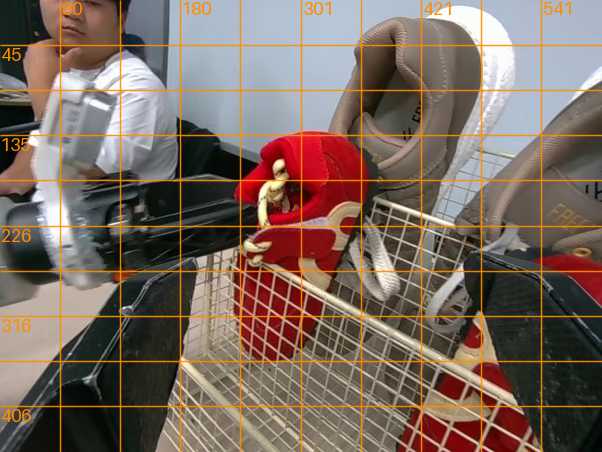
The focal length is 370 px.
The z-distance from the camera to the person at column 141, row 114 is 34.2in.
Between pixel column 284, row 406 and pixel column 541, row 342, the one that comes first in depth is pixel column 541, row 342.
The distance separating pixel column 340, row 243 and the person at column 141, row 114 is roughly 32.2in.
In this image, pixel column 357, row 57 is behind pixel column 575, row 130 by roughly 2.4in.
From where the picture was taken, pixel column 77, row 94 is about 6.4in away.
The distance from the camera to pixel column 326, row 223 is 7.8in.
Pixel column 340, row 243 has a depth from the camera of 8.1in.
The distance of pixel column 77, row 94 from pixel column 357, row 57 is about 6.1in.
